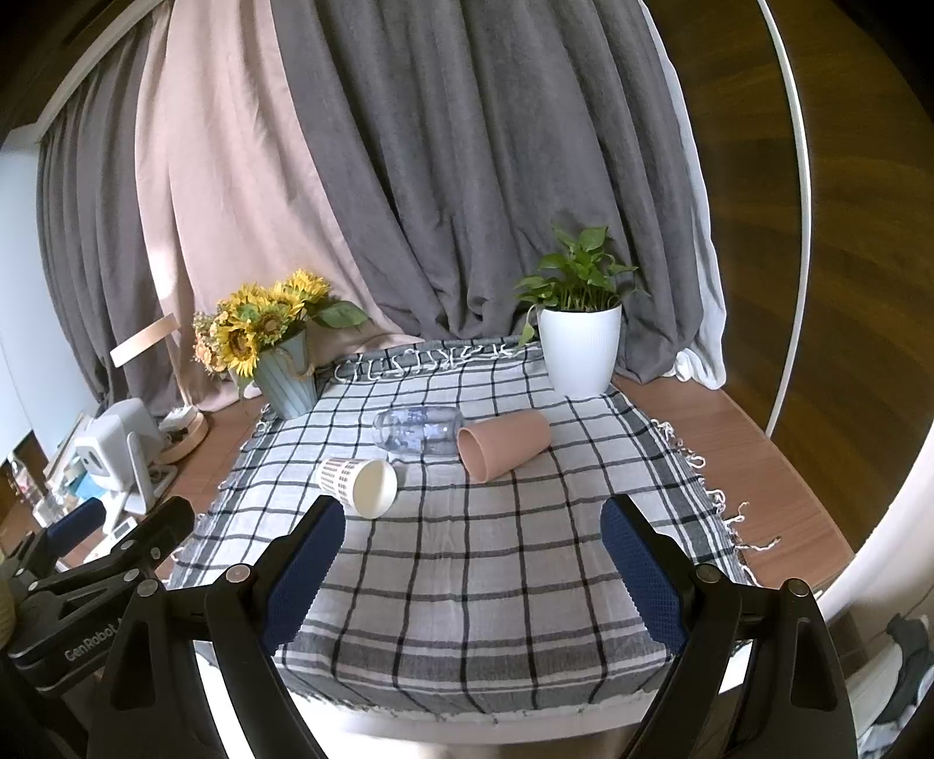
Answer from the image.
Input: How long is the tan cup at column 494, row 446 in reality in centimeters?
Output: 12.1 centimetres
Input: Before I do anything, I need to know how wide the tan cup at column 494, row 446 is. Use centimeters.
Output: 6.6 centimetres
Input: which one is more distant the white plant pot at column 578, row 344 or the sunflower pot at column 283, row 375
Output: The sunflower pot
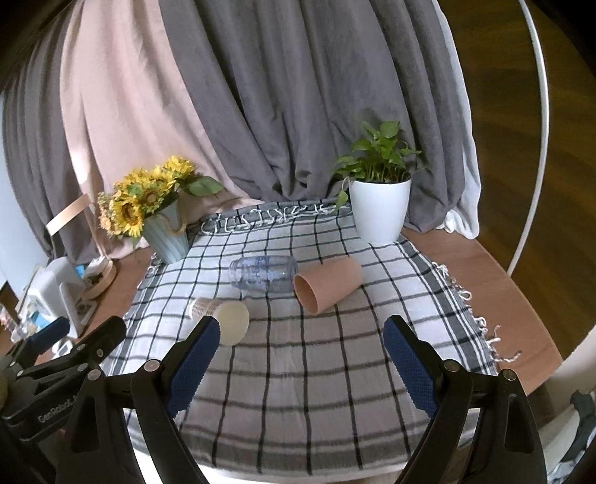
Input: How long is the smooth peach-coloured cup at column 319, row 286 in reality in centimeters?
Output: 12.1 centimetres
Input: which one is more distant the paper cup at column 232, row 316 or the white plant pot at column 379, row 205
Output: The white plant pot
